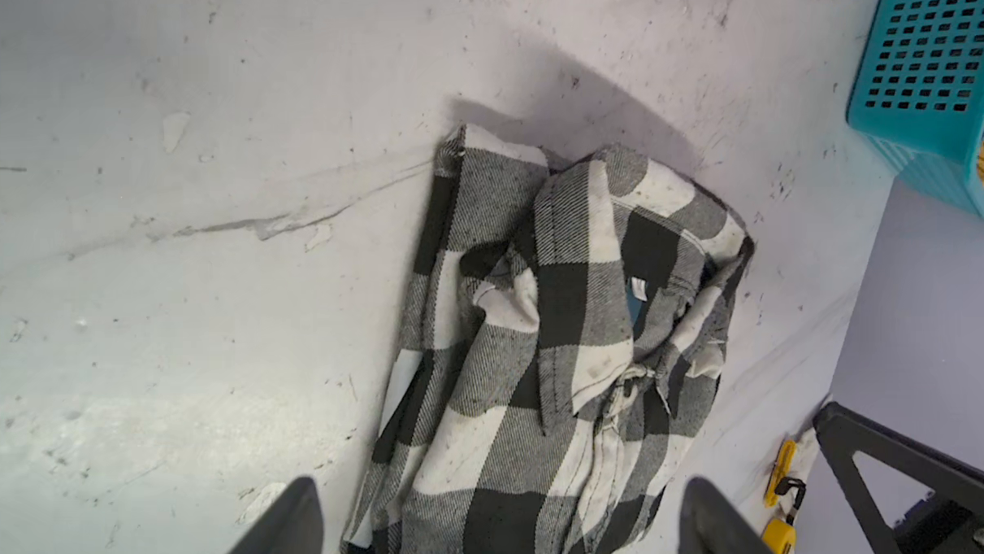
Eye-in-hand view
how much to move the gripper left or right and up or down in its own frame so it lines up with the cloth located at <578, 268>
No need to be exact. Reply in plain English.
The gripper should go 29 mm to the right and 33 mm down.

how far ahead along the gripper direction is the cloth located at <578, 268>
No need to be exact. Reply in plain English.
Something like 121 mm.

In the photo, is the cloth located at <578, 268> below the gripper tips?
No.

